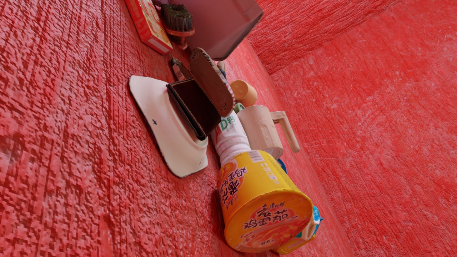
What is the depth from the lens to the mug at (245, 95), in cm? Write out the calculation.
Opposite edges: (230, 83), (256, 101)
Physical span across the line of sight ≈ 9.5 cm
Apparent span = √((256 − 230)² + (101 − 83)²) = 32 px
Focal length ≈ 330 px
Depth = focal length × physical span ÷ apparent span = 330 × 9.5 ÷ 32 = 98.0 cm
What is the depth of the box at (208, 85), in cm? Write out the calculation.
Opposite edges: (190, 54), (233, 109)
Physical span across the line of sight ≈ 13.6 cm
Apparent span = √((233 − 190)² + (109 − 54)²) = 70 px
Depth = focal length × physical span ÷ apparent span = 330 × 13.6 ÷ 70 = 64.1 cm
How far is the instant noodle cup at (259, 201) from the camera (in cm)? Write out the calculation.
Opposite edges: (259, 150), (259, 252)
Physical span across the line of sight ≈ 16.3 cm
Apparent span = 252 − 150 = 102 px
Depth = focal length × physical span ÷ apparent span = 330 × 16.3 ÷ 102 = 52.7 cm
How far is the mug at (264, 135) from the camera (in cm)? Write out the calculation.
Opposite edges: (254, 105), (276, 159)
Physical span across the line of sight ≈ 12.5 cm
Apparent span = √((276 − 254)² + (159 − 105)²) = 58 px
Depth = focal length × physical span ÷ apparent span = 330 × 12.5 ÷ 58 = 71.1 cm
